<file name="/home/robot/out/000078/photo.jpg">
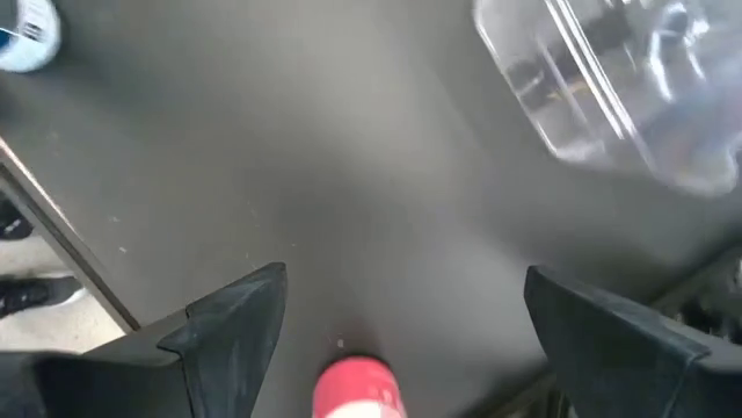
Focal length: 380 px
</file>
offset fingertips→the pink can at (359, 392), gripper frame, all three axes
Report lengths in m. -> left 0.020, down 0.149 and forward 0.101
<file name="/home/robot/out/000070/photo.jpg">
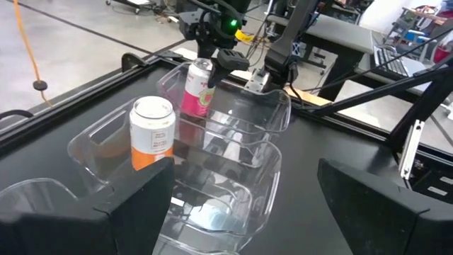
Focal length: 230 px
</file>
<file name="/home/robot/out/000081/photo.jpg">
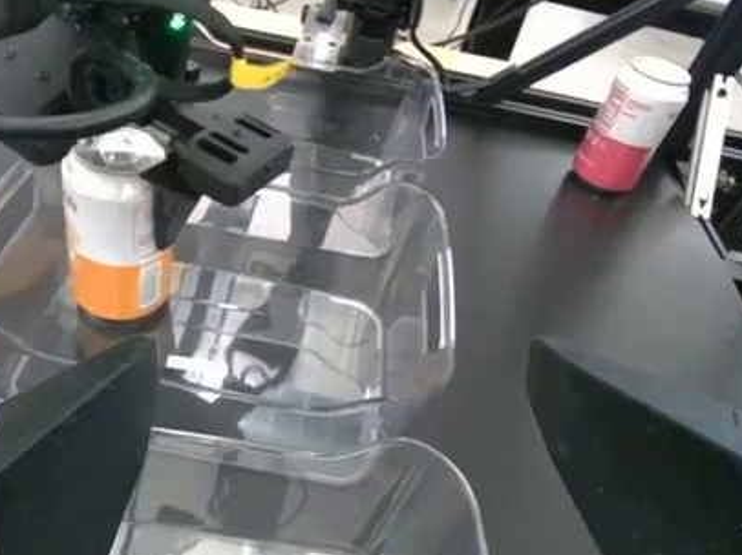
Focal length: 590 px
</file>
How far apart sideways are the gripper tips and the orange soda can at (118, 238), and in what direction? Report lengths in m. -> left 0.116
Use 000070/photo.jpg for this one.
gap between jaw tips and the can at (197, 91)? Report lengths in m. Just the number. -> 0.403
